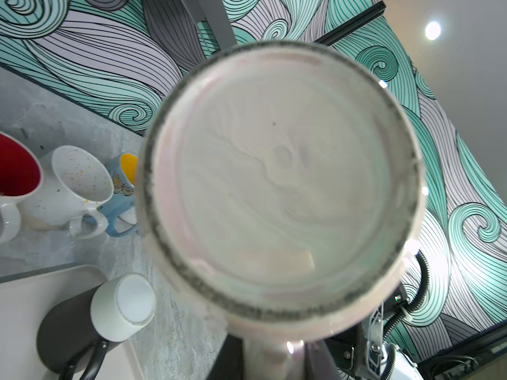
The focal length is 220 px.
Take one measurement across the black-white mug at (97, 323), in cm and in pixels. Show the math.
Actual size ≈ 8.5 cm
Edge pixels: (71, 298), (118, 344)
Size in the image = √((118 - 71)² + (344 - 298)²) = 66 px
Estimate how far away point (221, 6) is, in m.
0.36
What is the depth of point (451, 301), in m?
0.68
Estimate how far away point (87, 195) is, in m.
0.36
